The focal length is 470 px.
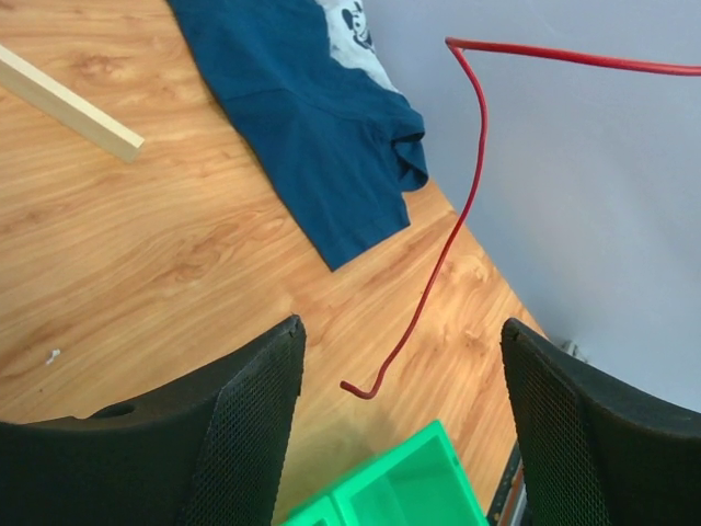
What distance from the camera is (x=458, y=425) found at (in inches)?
19.62

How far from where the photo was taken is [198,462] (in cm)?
7.7

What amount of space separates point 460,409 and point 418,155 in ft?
1.127

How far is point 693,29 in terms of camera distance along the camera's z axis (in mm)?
504

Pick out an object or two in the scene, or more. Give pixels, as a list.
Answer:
- red cable (444, 252)

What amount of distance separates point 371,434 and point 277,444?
0.328 meters

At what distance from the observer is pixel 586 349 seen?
74.0cm

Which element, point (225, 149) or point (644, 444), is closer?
point (644, 444)

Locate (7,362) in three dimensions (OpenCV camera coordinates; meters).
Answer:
(-0.199, 0.058, 0.297)

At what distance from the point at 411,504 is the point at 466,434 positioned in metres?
0.129

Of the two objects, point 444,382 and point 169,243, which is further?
point 444,382

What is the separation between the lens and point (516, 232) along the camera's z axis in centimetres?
72.1

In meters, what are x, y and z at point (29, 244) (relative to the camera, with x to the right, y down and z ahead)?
(-0.210, -0.012, 0.333)

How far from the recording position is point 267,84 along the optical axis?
0.505 meters

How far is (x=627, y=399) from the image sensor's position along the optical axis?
0.079m

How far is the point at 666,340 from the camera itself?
0.662 meters

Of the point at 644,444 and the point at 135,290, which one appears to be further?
the point at 135,290

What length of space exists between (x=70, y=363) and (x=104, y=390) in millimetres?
27
